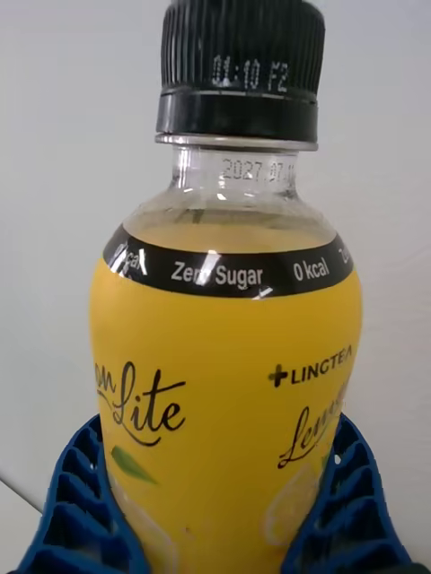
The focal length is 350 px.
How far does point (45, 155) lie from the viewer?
31.8 cm

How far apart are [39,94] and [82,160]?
0.070 meters

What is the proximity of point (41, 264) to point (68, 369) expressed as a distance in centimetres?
12.0

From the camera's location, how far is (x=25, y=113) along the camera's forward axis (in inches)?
12.42

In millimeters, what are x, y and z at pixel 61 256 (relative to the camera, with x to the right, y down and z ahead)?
(-149, -31, 343)

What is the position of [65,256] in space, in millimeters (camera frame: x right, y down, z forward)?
(-144, -31, 341)

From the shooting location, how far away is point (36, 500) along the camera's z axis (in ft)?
1.591

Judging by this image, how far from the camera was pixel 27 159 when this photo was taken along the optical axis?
0.327 meters

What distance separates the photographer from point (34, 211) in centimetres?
34.0

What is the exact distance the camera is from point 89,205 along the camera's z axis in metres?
0.313

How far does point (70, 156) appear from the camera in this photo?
308 mm

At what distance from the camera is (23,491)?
49.6 centimetres

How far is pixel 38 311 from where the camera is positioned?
14.89 inches

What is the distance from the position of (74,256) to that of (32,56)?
17.4cm

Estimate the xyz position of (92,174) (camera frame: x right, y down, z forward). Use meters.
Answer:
(-0.105, -0.098, 0.304)
